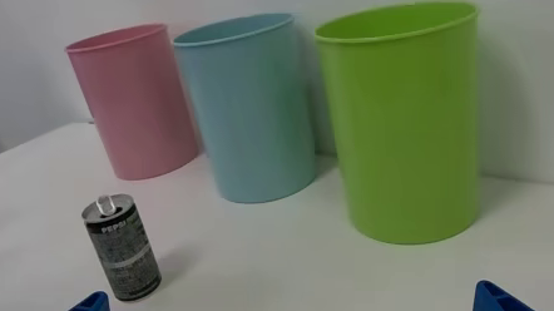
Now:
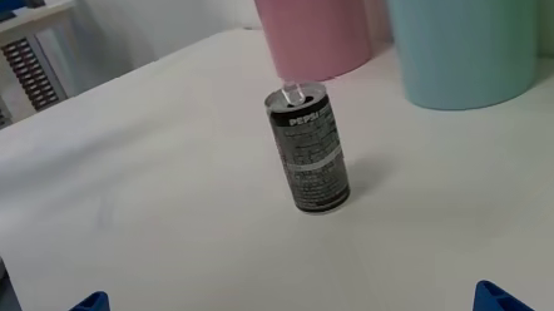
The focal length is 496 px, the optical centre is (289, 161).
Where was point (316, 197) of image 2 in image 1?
[129, 288]
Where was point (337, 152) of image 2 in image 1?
[146, 250]
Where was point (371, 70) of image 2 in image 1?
[195, 167]
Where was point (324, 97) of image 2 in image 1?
[131, 207]
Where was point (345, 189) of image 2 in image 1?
[155, 279]
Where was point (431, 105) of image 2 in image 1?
[236, 200]
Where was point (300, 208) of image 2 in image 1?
[116, 298]
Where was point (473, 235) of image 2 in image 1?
[246, 308]
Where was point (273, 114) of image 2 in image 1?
[89, 224]
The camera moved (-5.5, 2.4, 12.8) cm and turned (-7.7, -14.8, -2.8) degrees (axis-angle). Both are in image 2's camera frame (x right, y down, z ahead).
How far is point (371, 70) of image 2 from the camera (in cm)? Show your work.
Same point in image 1: (195, 167)
Lens distortion: small
Corrected for the turn = (195, 167) rotated by (7.7, 14.8, 2.8) degrees = (326, 99)
Disparity in x = 326 − 371 = -45 px
Pixels from centre = 326 − 289 = 37 px
Depth = (focal length × move right − pixels from centre × move ahead) / disparity = (496 × (-5.5) − 37 × 12.8) / (-45) = (-2728 − 473.6) / (-45) = -3201.6 / (-45) = 71.1 cm
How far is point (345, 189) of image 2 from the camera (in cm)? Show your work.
Same point in image 1: (155, 279)
Lens distortion: small
Corrected for the turn = (155, 279) rotated by (7.7, 14.8, 2.8) degrees = (284, 204)
Disparity in x = 284 − 345 = -61 px
Pixels from centre = 284 − 289 = -5 px
Depth = (focal length × move right − pixels from centre × move ahead) / disparity = (496 × (-5.5) − (-5) × 12.8) / (-61) = (-2728 − (-64)) / (-61) = -2664 / (-61) = 43.7 cm
